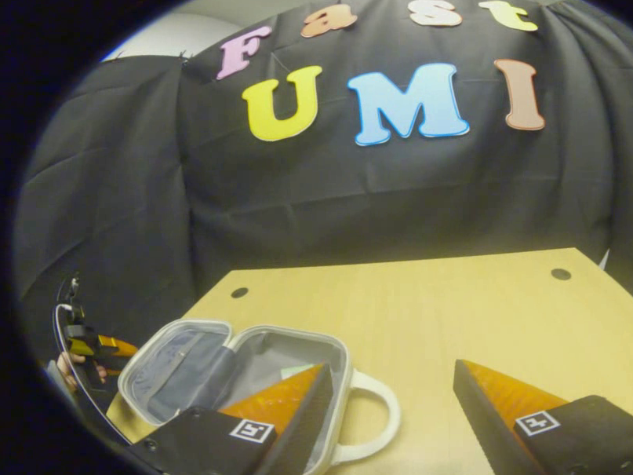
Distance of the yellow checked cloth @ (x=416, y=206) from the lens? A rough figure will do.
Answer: I can't spot any yellow checked cloth.
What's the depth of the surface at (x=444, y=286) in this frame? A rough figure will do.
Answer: 49 centimetres.
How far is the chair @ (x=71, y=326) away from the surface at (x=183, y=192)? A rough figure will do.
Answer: The camera can't see the chair from here.
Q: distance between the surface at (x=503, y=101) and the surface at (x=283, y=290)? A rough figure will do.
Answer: 90 centimetres.
